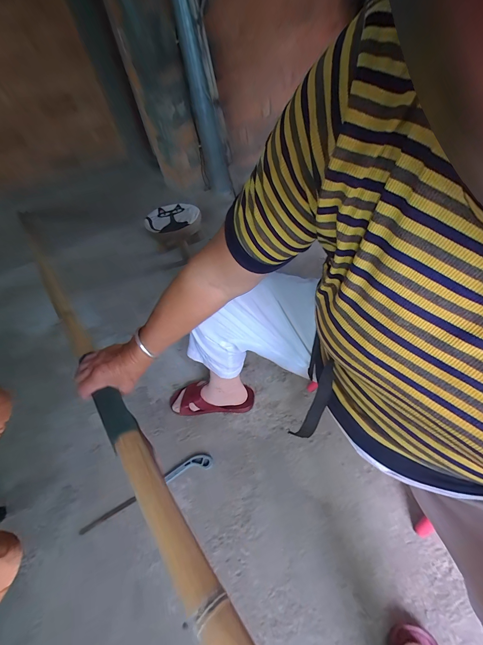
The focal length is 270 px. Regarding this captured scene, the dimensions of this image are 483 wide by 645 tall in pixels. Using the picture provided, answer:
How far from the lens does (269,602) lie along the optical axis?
1.731 feet

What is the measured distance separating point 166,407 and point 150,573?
0.374 m

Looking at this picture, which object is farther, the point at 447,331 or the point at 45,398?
the point at 45,398

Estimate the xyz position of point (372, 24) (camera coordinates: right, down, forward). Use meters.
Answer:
(0.078, -0.178, 0.162)

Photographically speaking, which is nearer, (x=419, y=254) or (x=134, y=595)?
(x=419, y=254)

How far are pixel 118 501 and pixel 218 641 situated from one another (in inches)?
22.15

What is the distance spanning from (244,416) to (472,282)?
2.251 feet

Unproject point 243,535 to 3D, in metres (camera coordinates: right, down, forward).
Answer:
(0.005, 0.472, 0.602)

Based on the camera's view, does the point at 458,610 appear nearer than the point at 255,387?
Yes

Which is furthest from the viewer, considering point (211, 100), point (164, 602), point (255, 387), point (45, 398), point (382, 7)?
point (211, 100)

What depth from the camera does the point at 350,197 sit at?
0.200 meters

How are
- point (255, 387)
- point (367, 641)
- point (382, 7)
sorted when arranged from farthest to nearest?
point (255, 387), point (367, 641), point (382, 7)

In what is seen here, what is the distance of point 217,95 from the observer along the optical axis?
3.939ft

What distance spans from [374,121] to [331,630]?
769 mm

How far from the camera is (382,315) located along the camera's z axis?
222 mm

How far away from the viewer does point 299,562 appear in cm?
56.3

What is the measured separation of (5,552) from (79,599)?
431 millimetres

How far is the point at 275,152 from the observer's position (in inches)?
9.23

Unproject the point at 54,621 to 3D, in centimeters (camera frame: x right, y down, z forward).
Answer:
(-36.7, 58.7, 53.2)

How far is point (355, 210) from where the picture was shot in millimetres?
205

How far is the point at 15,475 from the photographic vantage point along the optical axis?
28.15 inches

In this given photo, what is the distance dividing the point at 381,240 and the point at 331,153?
7.2cm

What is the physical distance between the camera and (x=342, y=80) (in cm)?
17.6
